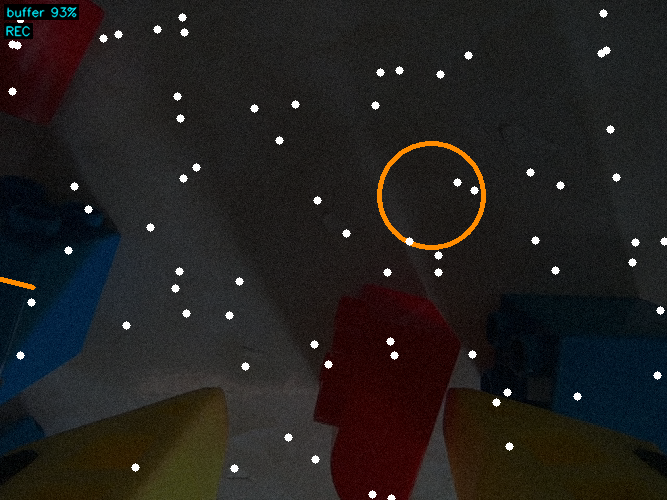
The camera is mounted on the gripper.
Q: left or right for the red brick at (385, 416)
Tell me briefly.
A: Looks like right.
